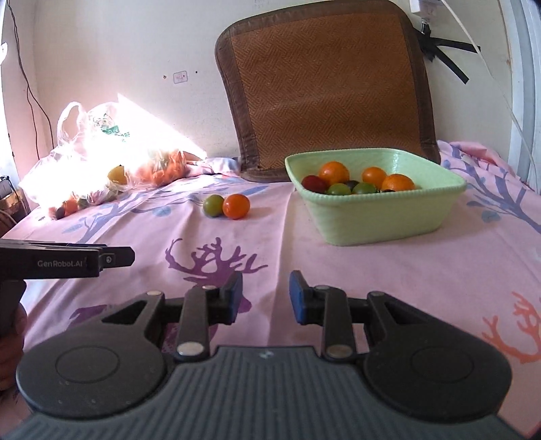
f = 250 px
distance from camera to the brown woven cushion @ [325, 75]? Tell me briefly.
About 38.6 cm from the camera.
I'd like to know the distance between the orange tomato @ [235, 206] and the brown woven cushion @ [325, 75]. Tell me briefly.
That's roughly 29.6 cm.
Any idea how wide the orange tomato @ [235, 206] is? Tell me briefly.
roughly 3.1 cm
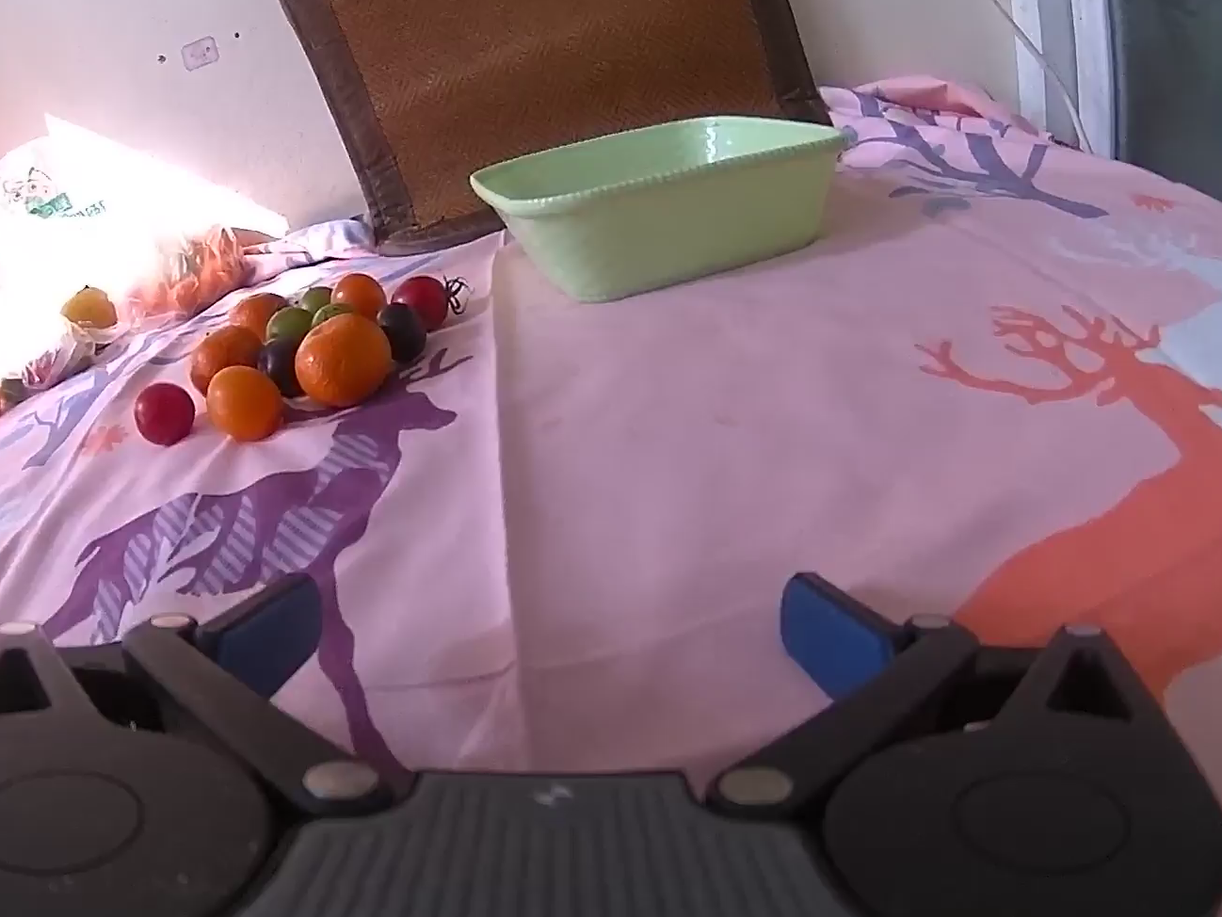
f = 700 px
distance from camera to the pale green tub? Tell me briefly.
About 27.5 cm from the camera.
I'd like to know the distance between the dark tomato @ [164, 410] and the small orange fruit @ [346, 355]. Tell me briefly.
That's roughly 9.9 cm.
Any idea how wide the small orange fruit @ [346, 355] is? Tell me briefly.
roughly 4.0 cm
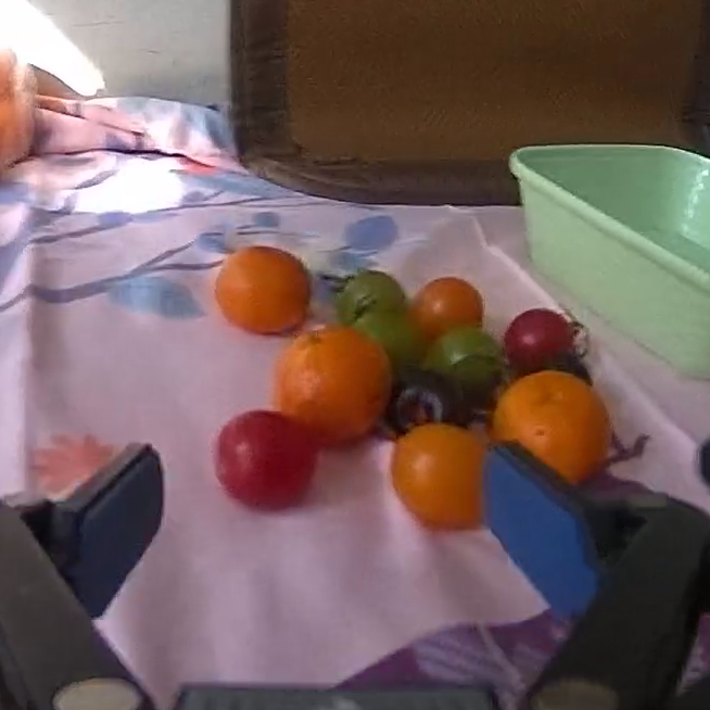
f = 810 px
distance from camera to the pale green basket? Tell me briefly.
About 31.1 cm from the camera.
I'd like to know the distance between the pale green basket @ [663, 257] and the small smooth orange fruit @ [260, 282]. Tell me briefly.
That's roughly 16.2 cm.
Any idea how wide the small smooth orange fruit @ [260, 282] is? Tell me briefly.
roughly 3.7 cm
